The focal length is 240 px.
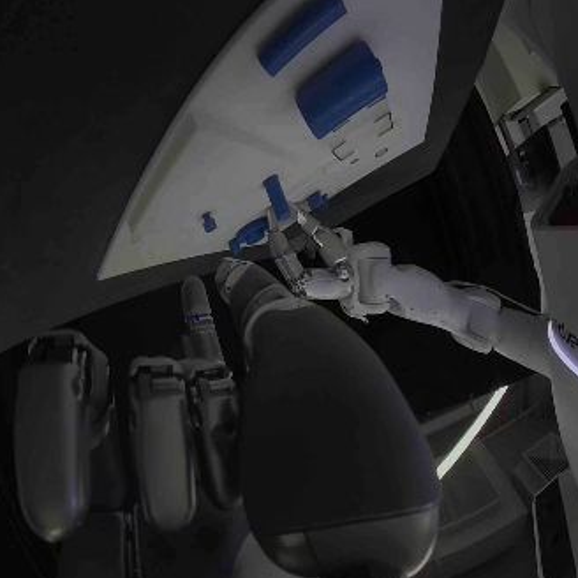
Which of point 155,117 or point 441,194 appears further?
point 441,194

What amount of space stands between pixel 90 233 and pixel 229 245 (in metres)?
0.24

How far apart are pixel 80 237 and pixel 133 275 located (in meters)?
0.16

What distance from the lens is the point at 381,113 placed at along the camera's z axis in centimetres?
18.2

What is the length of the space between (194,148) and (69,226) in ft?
0.38

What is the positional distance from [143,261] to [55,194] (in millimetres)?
165

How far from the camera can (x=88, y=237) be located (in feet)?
0.54

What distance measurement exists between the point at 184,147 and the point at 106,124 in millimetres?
47

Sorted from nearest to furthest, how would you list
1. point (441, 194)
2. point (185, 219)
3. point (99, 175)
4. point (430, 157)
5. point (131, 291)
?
point (99, 175) < point (185, 219) < point (131, 291) < point (430, 157) < point (441, 194)

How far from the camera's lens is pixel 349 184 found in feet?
1.29

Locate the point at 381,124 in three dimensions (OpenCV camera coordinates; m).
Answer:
(0.086, -0.121, 0.196)

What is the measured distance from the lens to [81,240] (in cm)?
16.0

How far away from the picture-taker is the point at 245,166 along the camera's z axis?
0.19 metres

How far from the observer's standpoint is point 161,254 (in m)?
0.27

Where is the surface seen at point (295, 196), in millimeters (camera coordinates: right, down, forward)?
(10, -102, 325)

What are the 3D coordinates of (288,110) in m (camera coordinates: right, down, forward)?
(0.002, -0.103, 0.157)

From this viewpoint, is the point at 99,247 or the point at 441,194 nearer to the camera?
the point at 99,247

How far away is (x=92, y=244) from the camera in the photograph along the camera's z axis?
6.93 inches

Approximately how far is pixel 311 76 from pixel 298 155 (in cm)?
8.8

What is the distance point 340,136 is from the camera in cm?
19.3

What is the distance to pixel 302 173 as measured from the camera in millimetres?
273

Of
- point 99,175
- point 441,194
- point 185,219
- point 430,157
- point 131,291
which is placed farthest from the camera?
point 441,194

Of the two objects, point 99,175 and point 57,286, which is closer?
point 99,175
